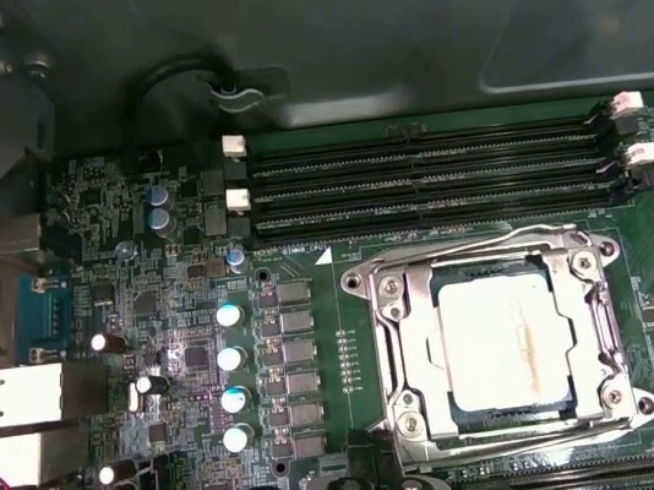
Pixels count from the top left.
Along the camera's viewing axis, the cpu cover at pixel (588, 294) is 0.165 meters out.
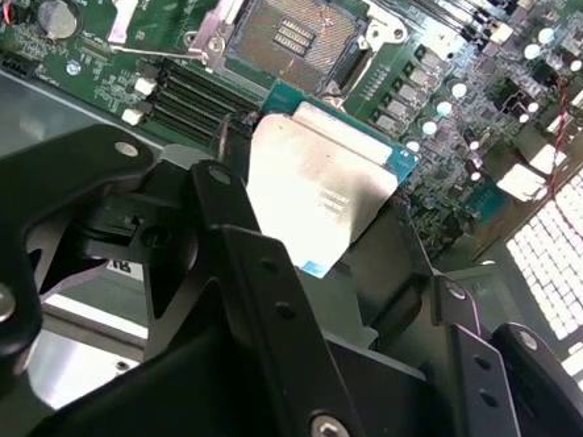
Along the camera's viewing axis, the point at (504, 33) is 0.259 meters out.
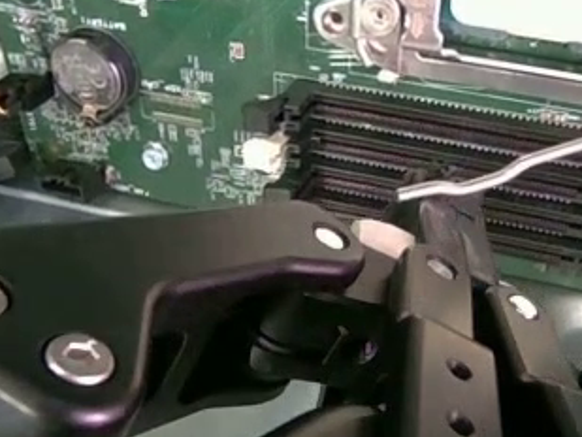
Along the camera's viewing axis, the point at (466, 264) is 0.126 meters out.
